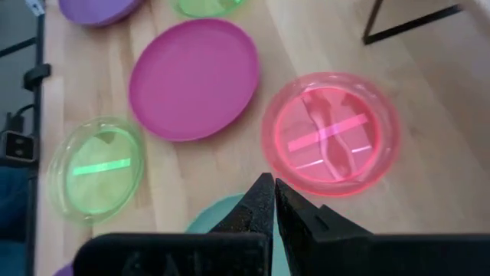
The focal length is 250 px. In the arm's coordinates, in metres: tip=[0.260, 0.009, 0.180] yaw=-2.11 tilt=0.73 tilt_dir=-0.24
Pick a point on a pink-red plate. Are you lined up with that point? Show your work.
Pink-red plate: at (330, 134)
Going straight down, the gripper lands at: (297, 207)
Gap right in the image ≈ 0.045 m
Gap up in the image ≈ 0.086 m
Image right, in the arm's axes = (cos(yaw), sin(yaw)) = (cos(-2.11), sin(-2.11)) = (-0.513, -0.858)
Image up, in the arm's axes = (-sin(yaw), cos(yaw)) = (0.858, -0.513)
Move = gap right × image right + gap up × image up = 0.045 × (-0.513, -0.858) + 0.086 × (0.858, -0.513) = (0.051, -0.083) m
Target = tip + move = (0.260, 0.009) + (0.051, -0.083) = (0.311, -0.074) m
Distance to move = √(0.051² + (-0.083)²) = 0.097 m
Lined up (within 0.02 m)? 0.097 ≥ 0.02, so no
